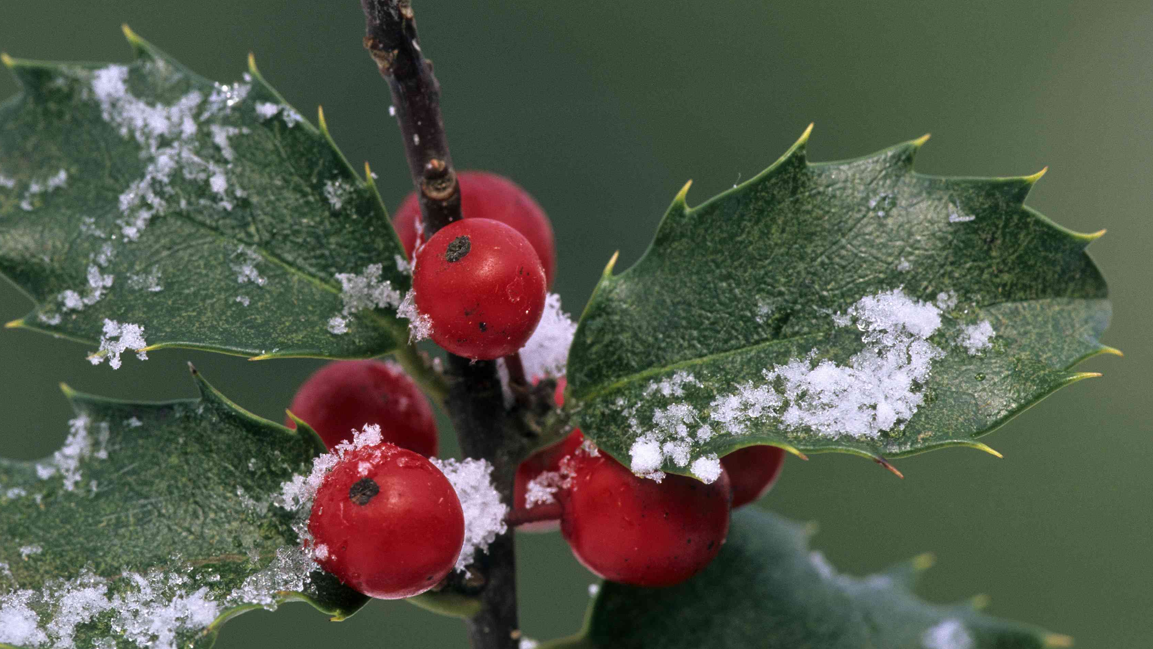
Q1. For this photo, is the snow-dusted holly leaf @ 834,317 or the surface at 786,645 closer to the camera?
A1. Looking at the snow-dusted holly leaf @ 834,317 and the surface at 786,645, the camera sits closer to the snow-dusted holly leaf @ 834,317.

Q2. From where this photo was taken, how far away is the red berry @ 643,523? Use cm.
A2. The z-distance from the camera to the red berry @ 643,523 is 9.5 cm.

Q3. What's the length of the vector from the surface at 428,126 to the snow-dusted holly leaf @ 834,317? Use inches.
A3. Between the surface at 428,126 and the snow-dusted holly leaf @ 834,317, the distance is 1.0 in.

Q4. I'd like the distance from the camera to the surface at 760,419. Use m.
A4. The z-distance from the camera to the surface at 760,419 is 0.092 m.

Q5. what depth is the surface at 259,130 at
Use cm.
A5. In this image, the depth of the surface at 259,130 is roughly 10.1 cm.

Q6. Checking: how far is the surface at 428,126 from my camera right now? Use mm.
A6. The surface at 428,126 is at a depth of 95 mm.

